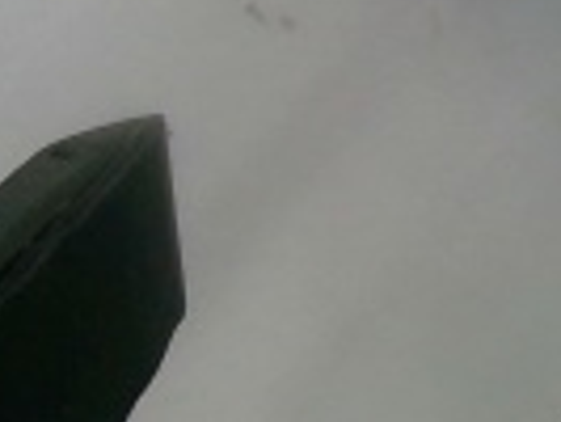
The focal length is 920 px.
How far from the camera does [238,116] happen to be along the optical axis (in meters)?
0.29

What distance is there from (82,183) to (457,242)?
217mm

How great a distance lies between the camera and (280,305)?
0.972ft

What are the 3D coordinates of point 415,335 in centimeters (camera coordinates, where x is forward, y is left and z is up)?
(29.5, -4.4, -3.9)

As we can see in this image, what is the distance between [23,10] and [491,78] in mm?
143

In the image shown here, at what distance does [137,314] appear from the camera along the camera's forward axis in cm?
9.4

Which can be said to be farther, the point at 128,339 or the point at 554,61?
the point at 554,61

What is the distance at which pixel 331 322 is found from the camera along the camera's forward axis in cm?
29.6

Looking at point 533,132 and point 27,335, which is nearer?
point 27,335

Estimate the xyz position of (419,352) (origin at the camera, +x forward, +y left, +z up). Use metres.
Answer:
(0.295, -0.045, -0.045)

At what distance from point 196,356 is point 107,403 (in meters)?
0.21

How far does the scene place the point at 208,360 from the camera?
0.30 m

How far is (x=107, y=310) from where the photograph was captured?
87 millimetres

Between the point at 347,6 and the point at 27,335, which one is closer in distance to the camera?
the point at 27,335

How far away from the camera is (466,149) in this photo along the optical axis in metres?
0.28

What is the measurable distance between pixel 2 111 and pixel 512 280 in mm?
165

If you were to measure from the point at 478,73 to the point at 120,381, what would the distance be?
0.698 feet

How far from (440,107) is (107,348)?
0.21m

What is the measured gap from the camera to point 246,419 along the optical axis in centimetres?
30.2

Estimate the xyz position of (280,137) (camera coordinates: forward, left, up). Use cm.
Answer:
(28.9, -0.1, 2.3)

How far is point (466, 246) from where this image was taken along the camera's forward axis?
289 millimetres
